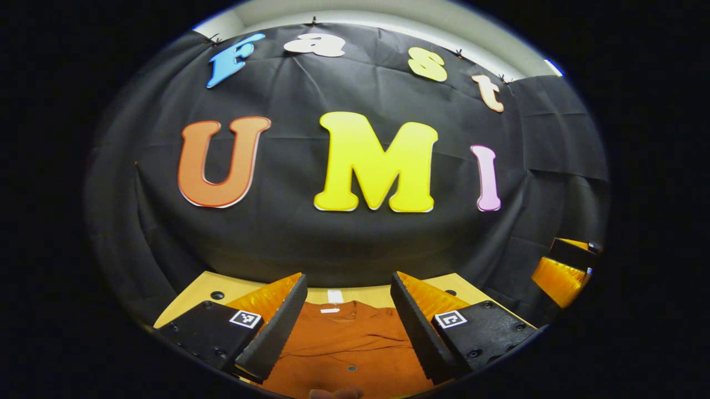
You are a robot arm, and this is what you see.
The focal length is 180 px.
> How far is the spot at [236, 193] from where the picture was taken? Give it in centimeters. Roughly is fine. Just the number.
42
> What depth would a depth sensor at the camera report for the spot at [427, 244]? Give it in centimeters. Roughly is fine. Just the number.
56
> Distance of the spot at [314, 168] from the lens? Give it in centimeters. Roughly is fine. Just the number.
45
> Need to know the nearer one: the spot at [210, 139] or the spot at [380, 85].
spot at [210, 139]
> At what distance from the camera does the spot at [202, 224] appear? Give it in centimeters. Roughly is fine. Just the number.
41
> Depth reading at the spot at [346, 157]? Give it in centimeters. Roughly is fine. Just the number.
45
